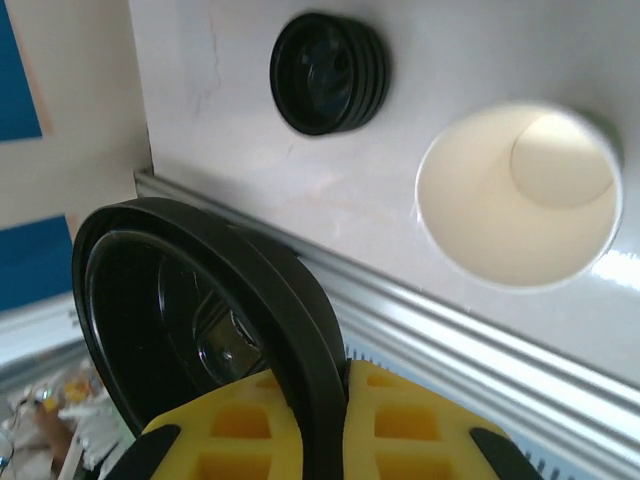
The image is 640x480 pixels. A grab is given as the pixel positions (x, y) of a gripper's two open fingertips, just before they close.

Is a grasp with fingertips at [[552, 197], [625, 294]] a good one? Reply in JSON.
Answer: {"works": true}

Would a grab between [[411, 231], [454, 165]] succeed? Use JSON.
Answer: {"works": false, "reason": "finger_hits_object"}

